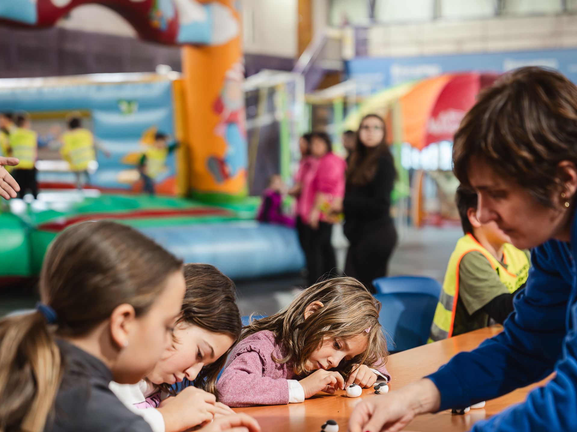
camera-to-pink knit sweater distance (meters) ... 2.19
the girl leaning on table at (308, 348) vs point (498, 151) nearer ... point (498, 151)
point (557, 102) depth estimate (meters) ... 1.74
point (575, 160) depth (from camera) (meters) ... 1.76
